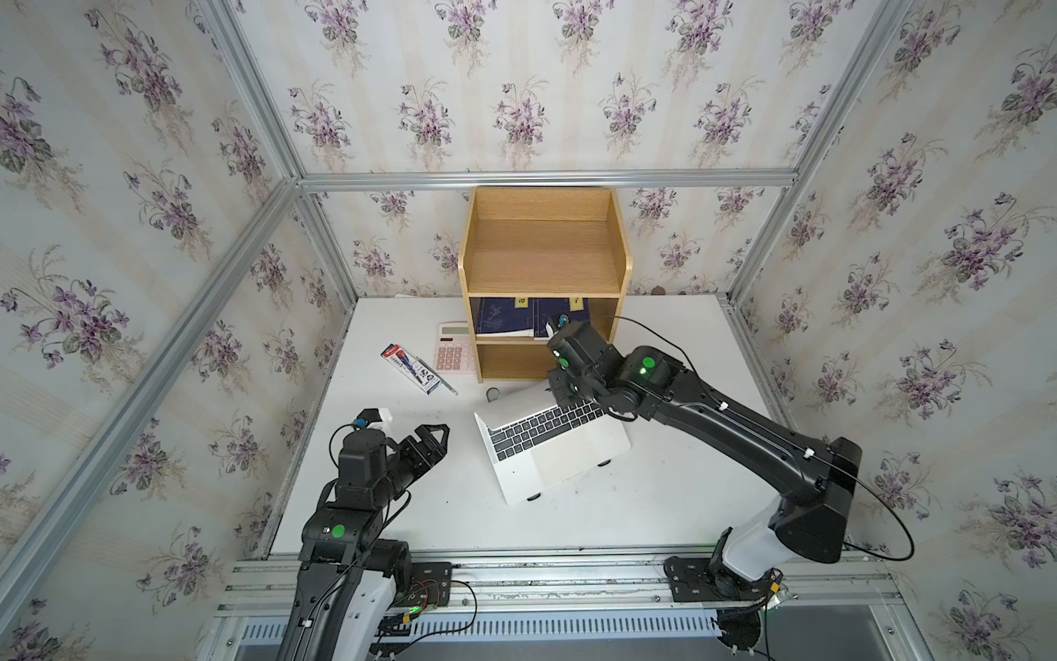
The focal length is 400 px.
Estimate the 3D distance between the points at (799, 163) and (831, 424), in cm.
61.2
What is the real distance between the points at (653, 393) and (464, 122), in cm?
74.8
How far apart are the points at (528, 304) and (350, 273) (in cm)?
58.9
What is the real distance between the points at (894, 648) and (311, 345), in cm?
136.4
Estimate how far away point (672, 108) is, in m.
0.88
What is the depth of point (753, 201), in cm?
104.8
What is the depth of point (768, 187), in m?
1.01
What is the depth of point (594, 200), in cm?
90.5
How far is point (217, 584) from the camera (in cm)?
72.7
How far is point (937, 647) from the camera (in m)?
0.68
